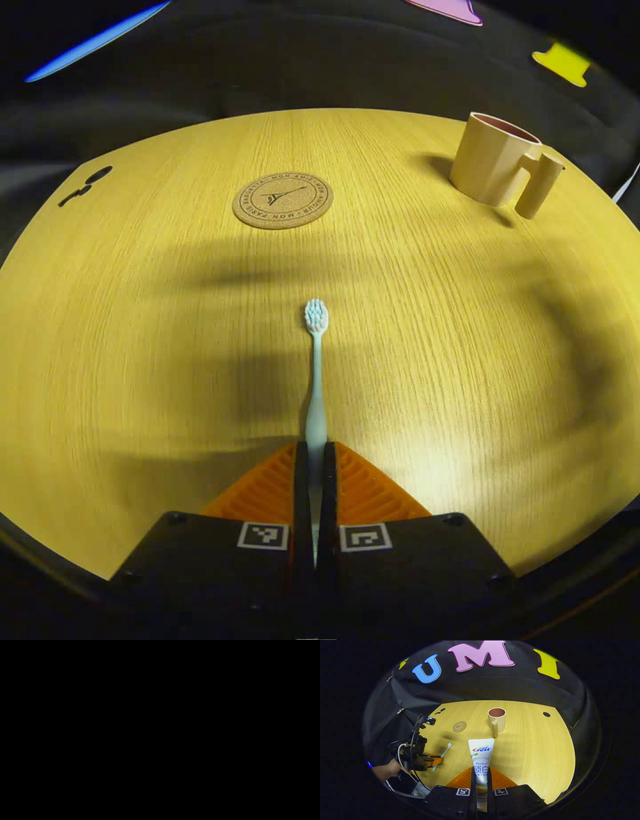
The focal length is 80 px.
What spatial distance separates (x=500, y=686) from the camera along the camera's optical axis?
44.0 centimetres

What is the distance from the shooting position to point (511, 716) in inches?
17.03

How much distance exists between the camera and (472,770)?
0.124 meters

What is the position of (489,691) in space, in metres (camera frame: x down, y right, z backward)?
(-0.334, 0.065, -0.502)

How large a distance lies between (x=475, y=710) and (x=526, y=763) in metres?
0.480

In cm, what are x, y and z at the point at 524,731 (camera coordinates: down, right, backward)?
(-0.4, 21.1, -34.3)

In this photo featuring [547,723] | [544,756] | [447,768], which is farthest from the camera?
[547,723]

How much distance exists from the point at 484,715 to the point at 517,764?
36.7 centimetres

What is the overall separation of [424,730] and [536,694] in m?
0.899

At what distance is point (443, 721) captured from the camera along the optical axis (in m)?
0.546

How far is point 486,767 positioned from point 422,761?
0.197m

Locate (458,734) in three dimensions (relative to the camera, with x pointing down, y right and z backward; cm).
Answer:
(1.2, -11.7, -42.3)

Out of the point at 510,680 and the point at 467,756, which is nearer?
the point at 467,756

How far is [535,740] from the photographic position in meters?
0.298

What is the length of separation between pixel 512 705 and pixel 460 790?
578 millimetres

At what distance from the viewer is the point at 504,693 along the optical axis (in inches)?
19.30

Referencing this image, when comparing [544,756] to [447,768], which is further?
[447,768]

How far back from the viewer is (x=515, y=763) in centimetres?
26.0

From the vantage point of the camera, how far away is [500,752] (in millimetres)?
306

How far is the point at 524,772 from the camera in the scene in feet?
0.741

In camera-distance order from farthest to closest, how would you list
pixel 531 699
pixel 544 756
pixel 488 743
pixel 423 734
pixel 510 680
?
pixel 423 734 > pixel 531 699 > pixel 510 680 > pixel 544 756 > pixel 488 743

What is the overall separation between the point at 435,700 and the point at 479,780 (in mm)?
875

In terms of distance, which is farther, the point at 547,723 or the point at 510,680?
the point at 510,680
